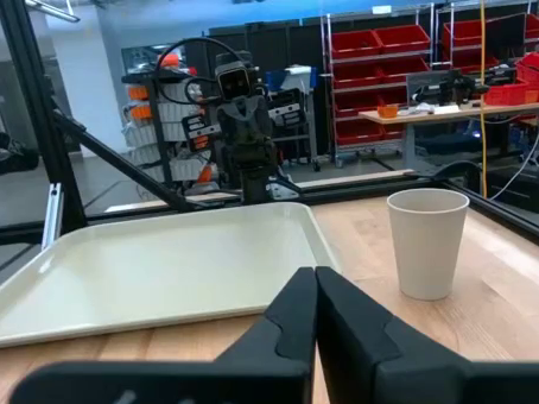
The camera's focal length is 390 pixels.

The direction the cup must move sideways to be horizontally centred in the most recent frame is left.
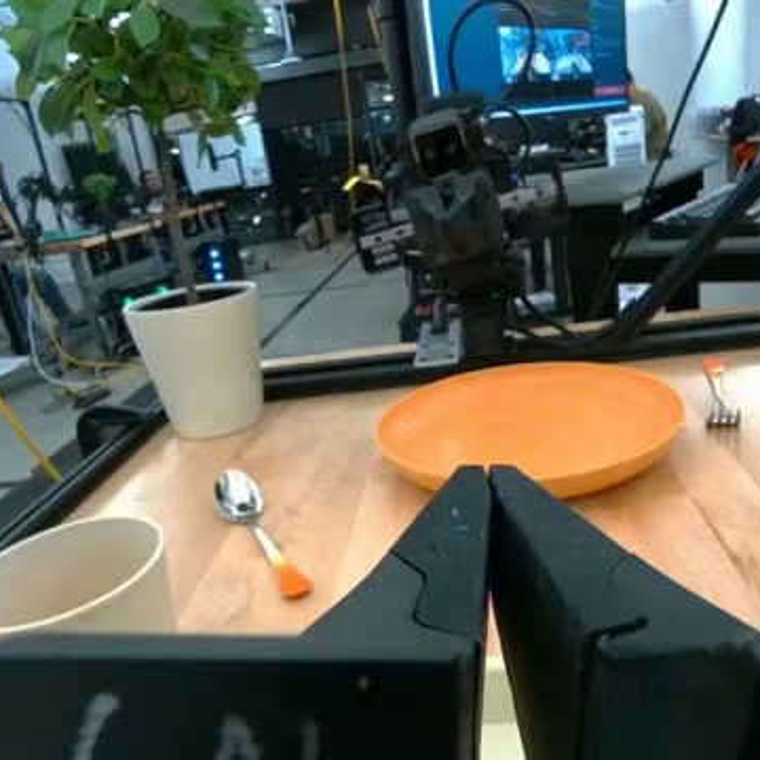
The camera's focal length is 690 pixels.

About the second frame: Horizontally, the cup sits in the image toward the left.
